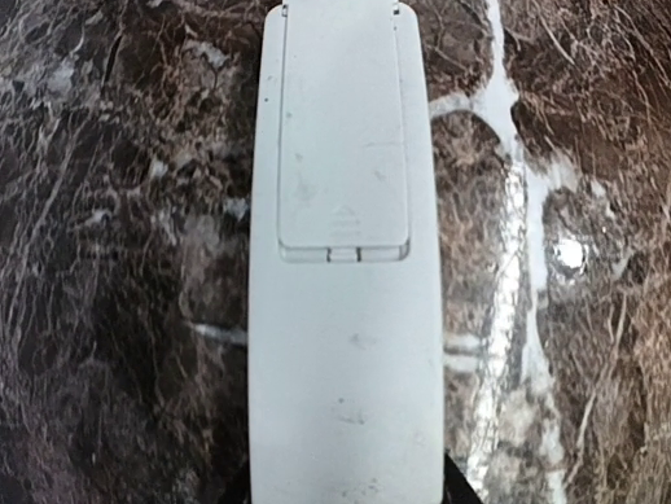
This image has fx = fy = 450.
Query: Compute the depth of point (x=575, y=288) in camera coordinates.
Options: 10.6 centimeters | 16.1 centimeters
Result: 10.6 centimeters
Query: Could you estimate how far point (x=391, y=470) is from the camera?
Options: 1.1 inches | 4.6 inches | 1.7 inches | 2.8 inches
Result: 2.8 inches
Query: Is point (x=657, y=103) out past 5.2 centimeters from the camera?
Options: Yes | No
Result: Yes
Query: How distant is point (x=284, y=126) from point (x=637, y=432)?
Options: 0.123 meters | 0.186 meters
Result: 0.123 meters
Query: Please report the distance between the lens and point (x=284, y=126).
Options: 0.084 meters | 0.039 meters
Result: 0.084 meters
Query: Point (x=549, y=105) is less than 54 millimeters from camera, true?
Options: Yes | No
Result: No
